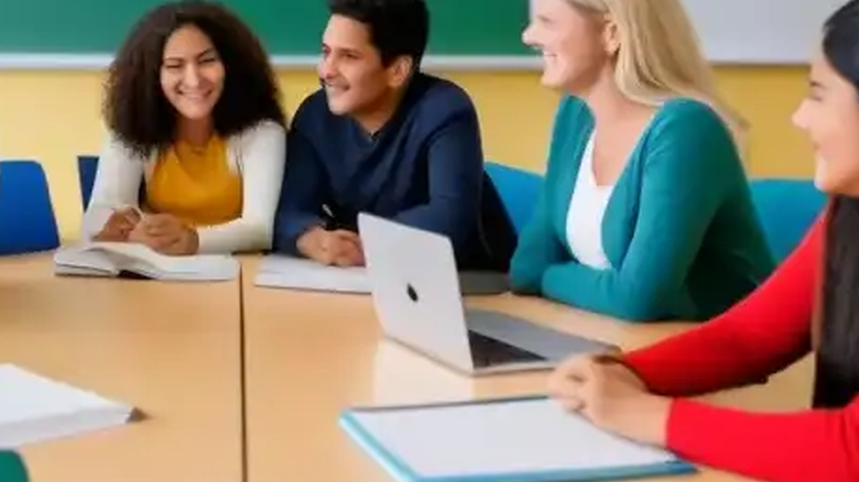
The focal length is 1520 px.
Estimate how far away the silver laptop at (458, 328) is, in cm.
208.0
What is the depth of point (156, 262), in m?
2.787
